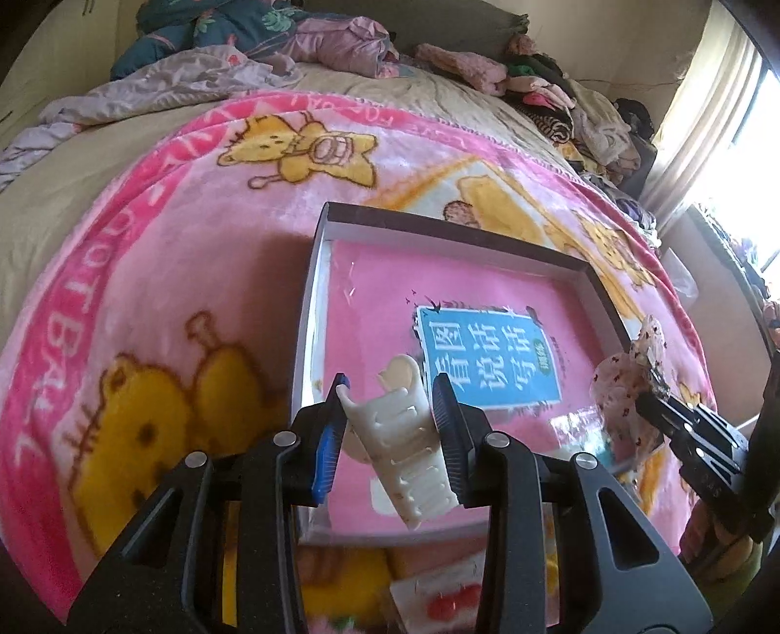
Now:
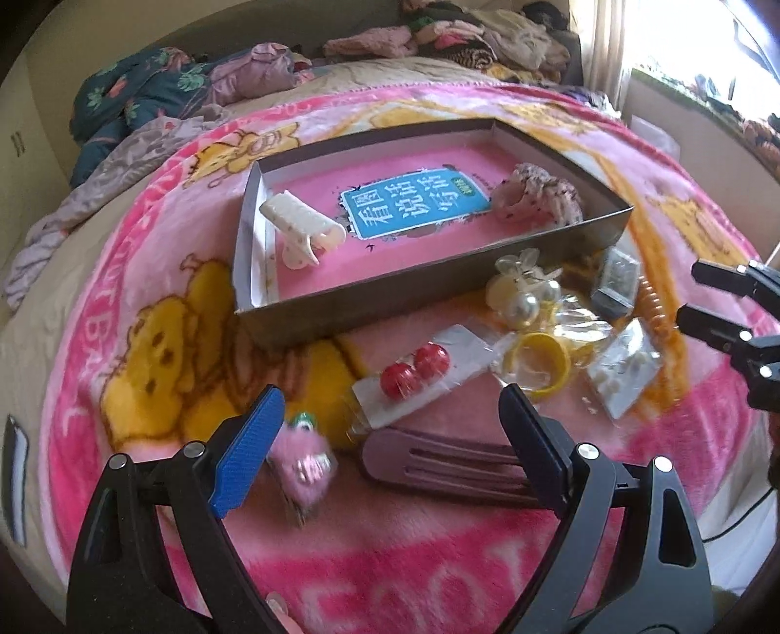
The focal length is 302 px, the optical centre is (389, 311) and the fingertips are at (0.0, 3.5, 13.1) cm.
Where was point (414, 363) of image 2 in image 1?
[459, 595]
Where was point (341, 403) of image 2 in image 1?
[375, 597]
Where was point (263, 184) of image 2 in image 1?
[324, 236]
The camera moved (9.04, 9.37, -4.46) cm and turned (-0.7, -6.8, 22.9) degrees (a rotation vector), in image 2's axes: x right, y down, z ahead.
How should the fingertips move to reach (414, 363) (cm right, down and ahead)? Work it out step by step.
Same point in image 1: (459, 595)
Lens distortion: too large to triangulate
Depth ≈ 13.6 cm
Right of the camera = (x - centre x) · depth / focal length = (414 - 389) · 13.6 / 302 = 1.1 cm
Down from the camera = (y - centre y) · depth / focal length = (363 - 311) · 13.6 / 302 = 2.3 cm
Offset = (right, down, depth) - fingertips = (1.1, 2.3, 13.6) - (0.0, 3.5, 13.1) = (1.1, -1.2, 0.5) cm
Is that point where the fingertips would close? maybe
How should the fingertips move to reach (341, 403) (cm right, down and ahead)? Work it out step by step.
Same point in image 1: (375, 597)
Lens distortion: too large to triangulate
Depth ≈ 15.1 cm
Right of the camera ≈ -2.5 cm
Down from the camera ≈ 4.8 cm
Offset = (right, down, depth) - fingertips = (-2.5, 4.8, 15.1) - (0.0, 3.5, 13.1) = (-2.5, 1.3, 2.0) cm
Is that point where the fingertips would close? no
